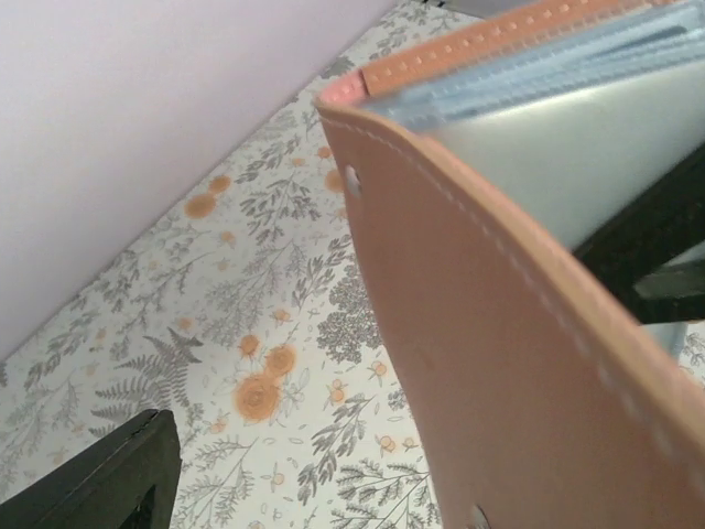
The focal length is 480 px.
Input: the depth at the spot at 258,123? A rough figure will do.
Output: 66 centimetres
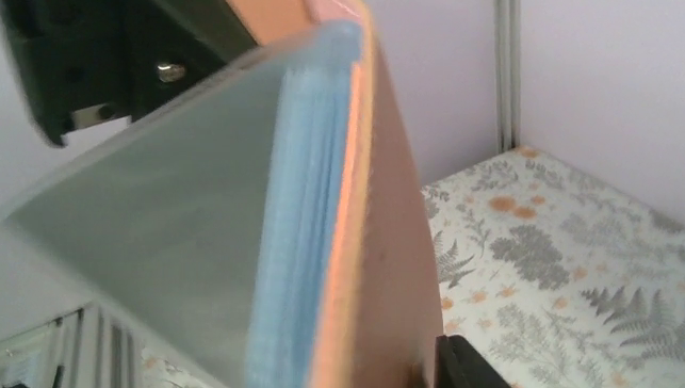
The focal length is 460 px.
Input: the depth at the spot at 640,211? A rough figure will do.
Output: 62 centimetres
